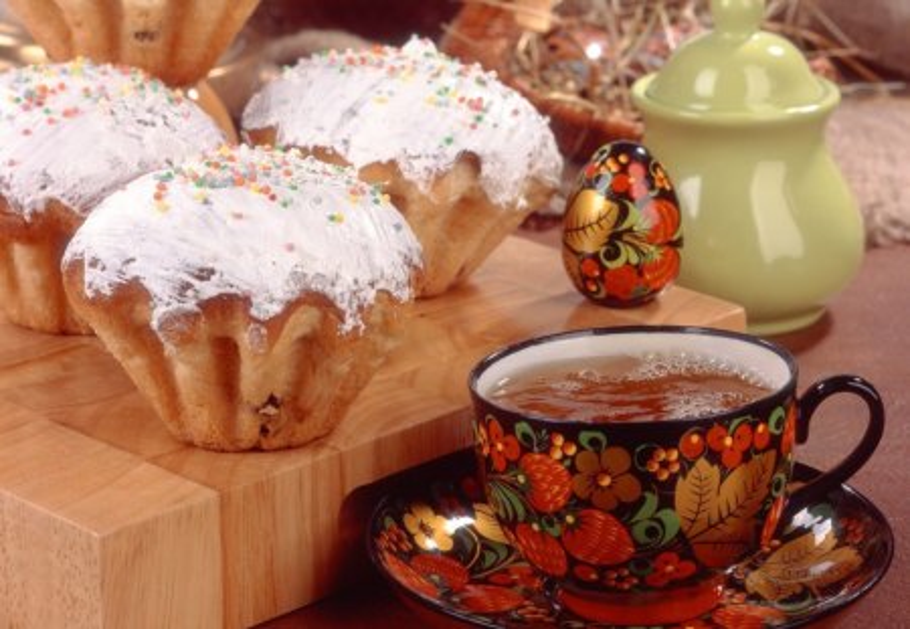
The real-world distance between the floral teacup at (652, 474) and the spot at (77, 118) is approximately 271 millimeters.
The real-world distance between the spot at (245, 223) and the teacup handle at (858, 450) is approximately 199 millimeters.
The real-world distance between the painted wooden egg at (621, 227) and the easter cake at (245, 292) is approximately 196 millimeters.
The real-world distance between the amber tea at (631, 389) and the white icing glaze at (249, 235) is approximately 126 millimeters.
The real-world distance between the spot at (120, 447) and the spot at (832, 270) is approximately 328 millimeters.
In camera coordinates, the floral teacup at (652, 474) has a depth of 834 millimeters.
